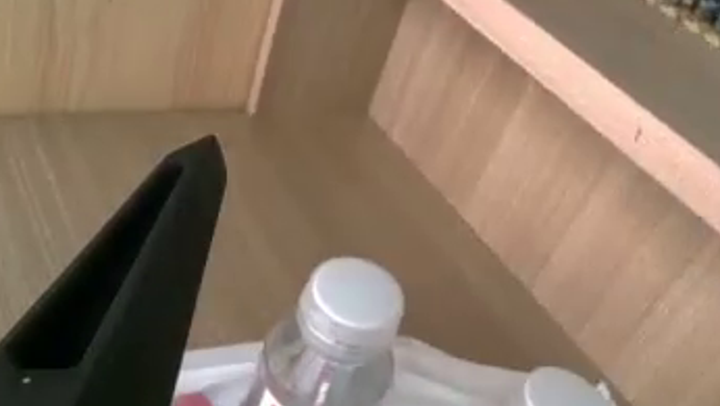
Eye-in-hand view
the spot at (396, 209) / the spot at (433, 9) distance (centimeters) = 19
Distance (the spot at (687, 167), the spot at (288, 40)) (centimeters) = 41
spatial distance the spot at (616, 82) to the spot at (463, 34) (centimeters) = 29
